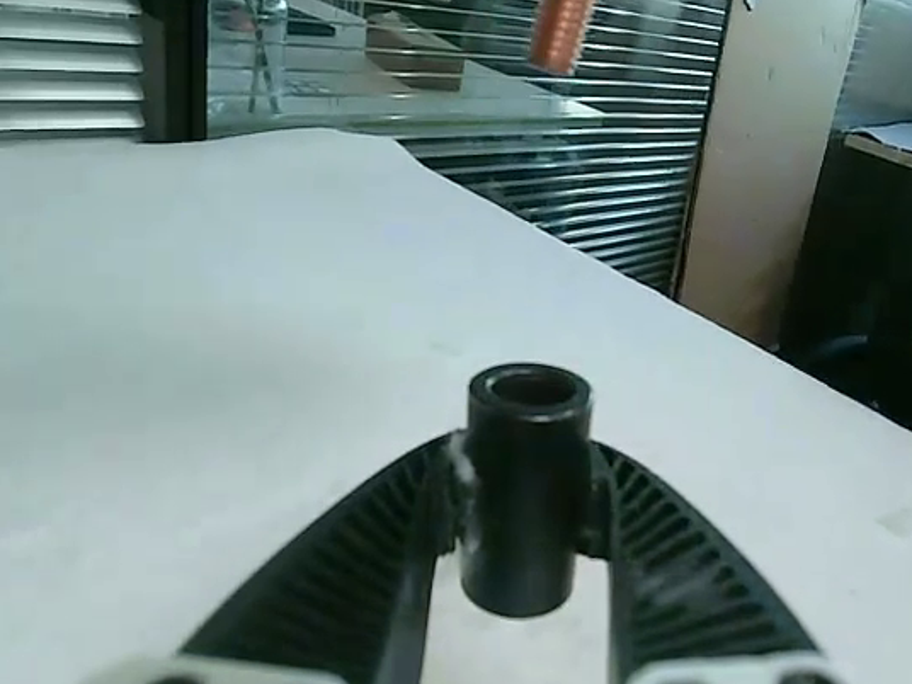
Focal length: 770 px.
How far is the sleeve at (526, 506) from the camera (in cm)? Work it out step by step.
Actual size ~ 4.1 cm
Edge pixels: (512, 363), (538, 615)
Apparent size = sqrt((538 - 512)**2 + (615 - 363)**2) = 253 px
Depth = focal length * actual size / apparent size = 770 * 4.1 / 253 = 12.5 cm
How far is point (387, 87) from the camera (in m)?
0.796
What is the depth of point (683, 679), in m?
0.077
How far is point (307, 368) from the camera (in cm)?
38.9
